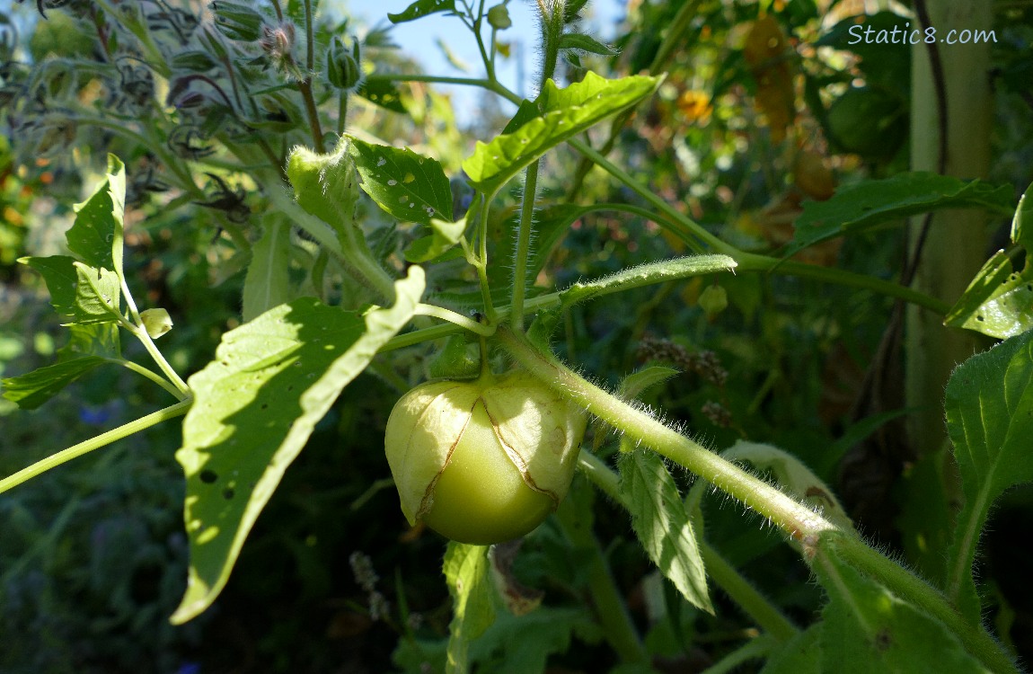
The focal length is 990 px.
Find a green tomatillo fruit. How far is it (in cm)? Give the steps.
Location: (483, 455)
Edges: (391, 469), (580, 438)
Span in the image = sqrt((580 - 391)**2 + (469 - 438)**2) = 192 px
Real span ~ 4.1 cm
Distance = focal length * real span / span in the image = 990 * 4.1 / 192 = 21.1 cm
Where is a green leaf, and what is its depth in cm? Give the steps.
Location: (267, 418)
Edges: (171, 619), (409, 269)
Span in the image = sqrt((409 - 171)**2 + (619 - 269)**2) = 423 px
Real span ~ 7.4 cm
Distance = focal length * real span / span in the image = 990 * 7.4 / 423 = 17.3 cm
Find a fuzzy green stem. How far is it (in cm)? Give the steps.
Location: (667, 442)
Edges: (497, 334), (819, 532)
Span in the image = sqrt((819 - 497)**2 + (532 - 334)**2) = 378 px
Real span ~ 7.9 cm
Distance = focal length * real span / span in the image = 990 * 7.9 / 378 = 20.7 cm
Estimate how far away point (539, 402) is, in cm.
21.1
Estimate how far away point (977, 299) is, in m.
0.25
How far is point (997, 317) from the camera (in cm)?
25.1
